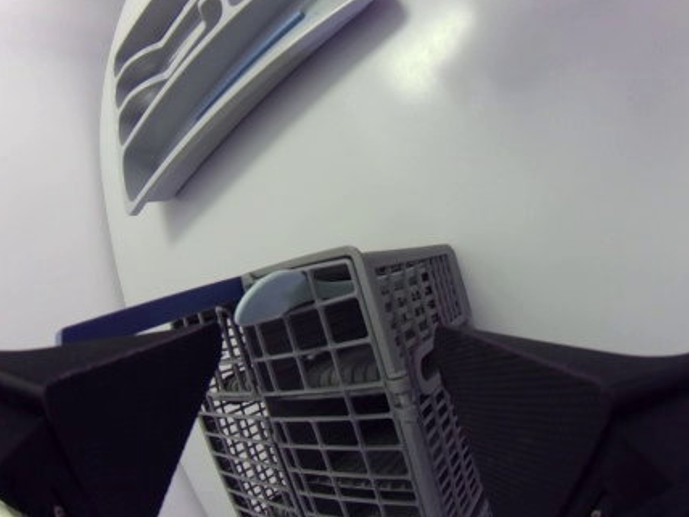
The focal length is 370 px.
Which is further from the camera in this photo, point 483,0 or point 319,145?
point 319,145

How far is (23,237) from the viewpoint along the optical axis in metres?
0.422

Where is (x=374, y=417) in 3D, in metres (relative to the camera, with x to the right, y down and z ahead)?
(0.012, 0.061, 0.129)

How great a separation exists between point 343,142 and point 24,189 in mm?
580

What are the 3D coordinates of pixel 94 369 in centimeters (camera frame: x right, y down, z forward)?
(-4.1, 1.9, 4.8)

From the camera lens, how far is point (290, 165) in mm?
300

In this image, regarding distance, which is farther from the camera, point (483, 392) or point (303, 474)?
point (303, 474)

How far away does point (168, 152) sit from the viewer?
40.4 centimetres

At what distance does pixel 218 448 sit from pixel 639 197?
0.297 metres

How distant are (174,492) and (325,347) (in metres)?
0.538

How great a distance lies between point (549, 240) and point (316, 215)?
0.175m

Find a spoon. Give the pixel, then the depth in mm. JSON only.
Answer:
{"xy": [280, 292], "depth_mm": 135}

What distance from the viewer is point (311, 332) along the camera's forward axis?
154 millimetres

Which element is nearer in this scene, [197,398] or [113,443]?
[113,443]

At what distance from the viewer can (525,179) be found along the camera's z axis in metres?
0.199

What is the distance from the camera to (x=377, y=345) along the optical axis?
0.418 ft

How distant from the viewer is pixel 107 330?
108 mm

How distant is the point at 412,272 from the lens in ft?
0.559
